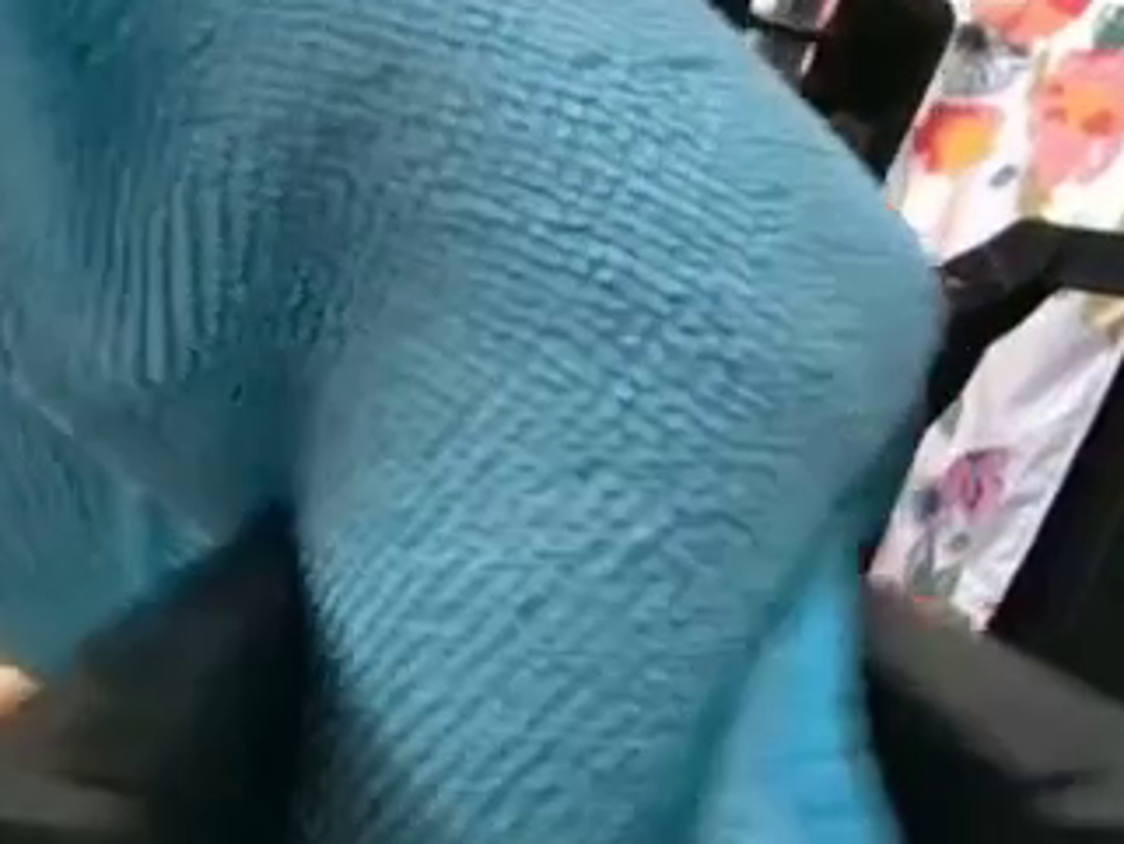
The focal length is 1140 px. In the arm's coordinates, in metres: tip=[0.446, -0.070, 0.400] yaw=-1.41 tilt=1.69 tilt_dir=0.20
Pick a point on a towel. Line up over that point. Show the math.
Towel: pixel (365, 229)
Going straight down, the gripper lands at: (522, 572)
Gap right in the picture ≈ -0.023 m
Gap up in the picture ≈ -0.001 m
Picture right, in the arm's axes = (cos(yaw), sin(yaw)) = (cos(-1.41), sin(-1.41)) = (0.160, -0.987)
Picture up, in the arm's axes = (-sin(yaw), cos(yaw)) = (0.987, 0.160)
Move = gap right × picture right + gap up × picture up = -0.023 × (0.160, -0.987) + (-0.001) × (0.987, 0.160) = (-0.005, 0.023) m
Target = tip + move = (0.446, -0.070) + (-0.005, 0.023) = (0.441, -0.047) m
Distance to move = √((-0.005)² + 0.023²) = 0.024 m
Lined up before the move (within 0.02 m)? 0.024 ≥ 0.02, so no
